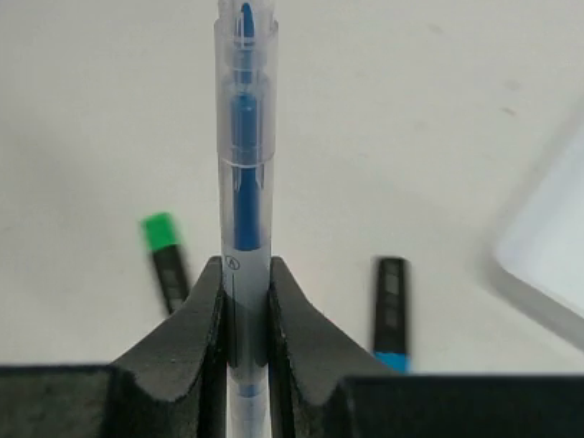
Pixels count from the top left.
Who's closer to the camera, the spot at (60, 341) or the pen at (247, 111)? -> the pen at (247, 111)
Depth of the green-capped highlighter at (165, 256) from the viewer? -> 455 millimetres
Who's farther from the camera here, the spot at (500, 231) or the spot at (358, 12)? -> the spot at (358, 12)
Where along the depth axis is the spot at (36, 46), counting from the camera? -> 592 millimetres
